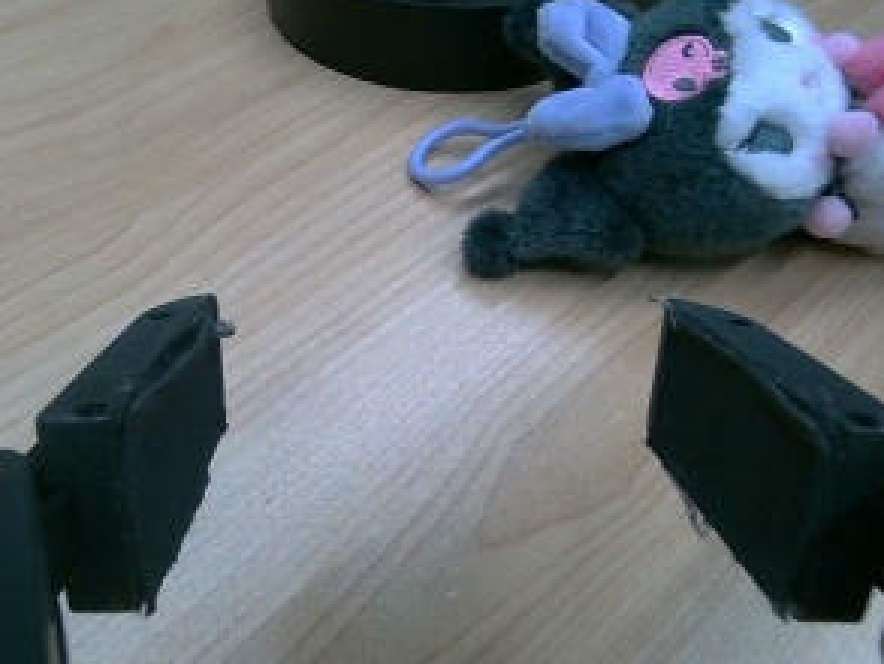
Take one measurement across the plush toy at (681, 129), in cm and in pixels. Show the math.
Real span ~ 11.4 cm
Endpoints: (422, 143), (874, 119)
Span in pixels = sqrt((874 - 422)**2 + (143 - 119)**2) = 453 px
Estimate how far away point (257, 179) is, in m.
0.201
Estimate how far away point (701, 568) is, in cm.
12.8
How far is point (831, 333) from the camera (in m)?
0.162
